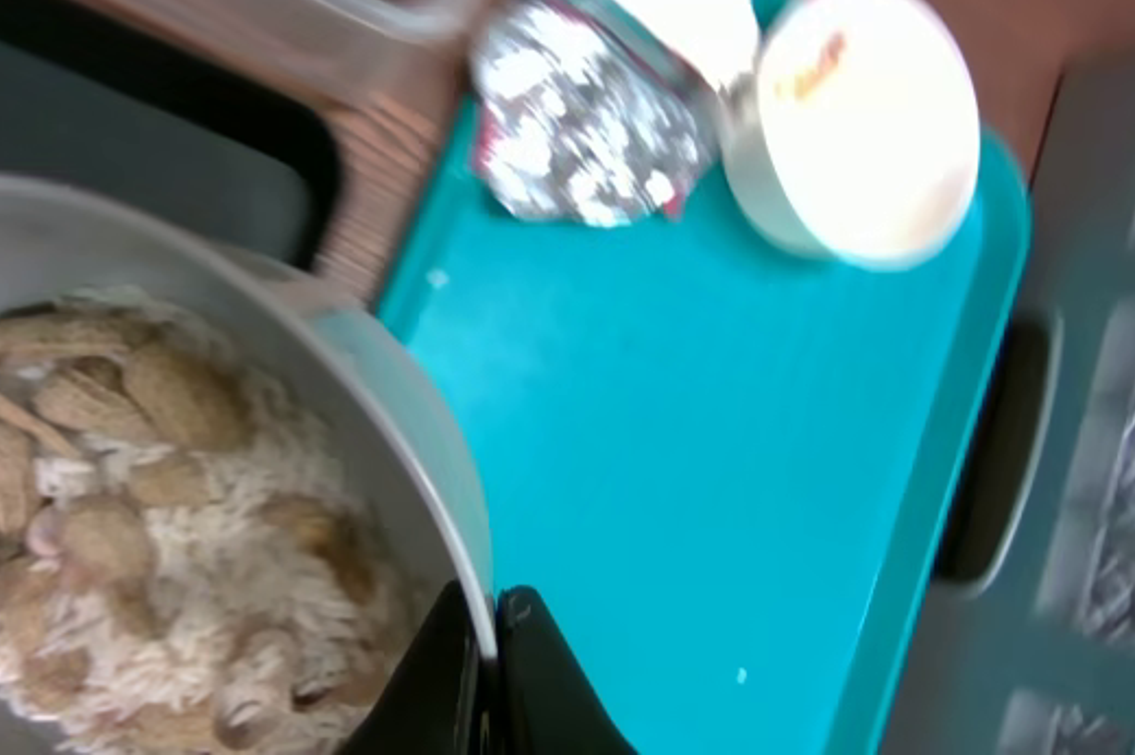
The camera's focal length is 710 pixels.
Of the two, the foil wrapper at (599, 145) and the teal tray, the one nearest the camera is the foil wrapper.
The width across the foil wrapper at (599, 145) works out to 9.7 cm.
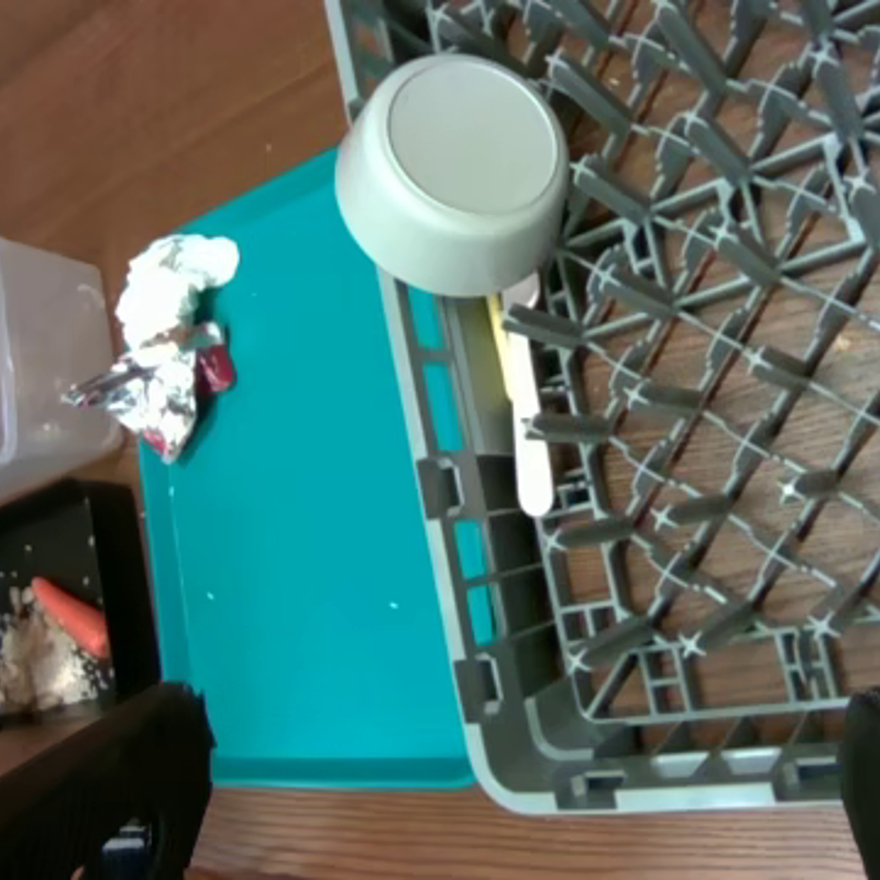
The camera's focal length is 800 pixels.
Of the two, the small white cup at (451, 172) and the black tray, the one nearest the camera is the small white cup.
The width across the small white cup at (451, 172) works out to 10.2 cm.
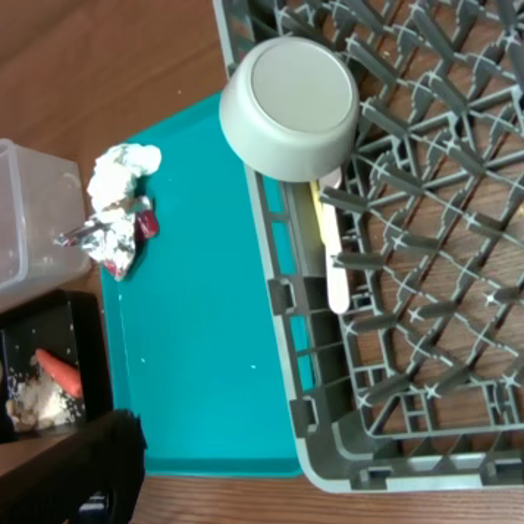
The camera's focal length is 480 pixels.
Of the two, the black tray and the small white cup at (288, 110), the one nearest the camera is the small white cup.
